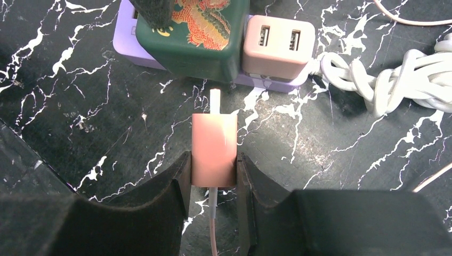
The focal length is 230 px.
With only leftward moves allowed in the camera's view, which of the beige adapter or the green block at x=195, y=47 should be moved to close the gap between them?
the beige adapter
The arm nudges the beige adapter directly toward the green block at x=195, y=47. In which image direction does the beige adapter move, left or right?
left
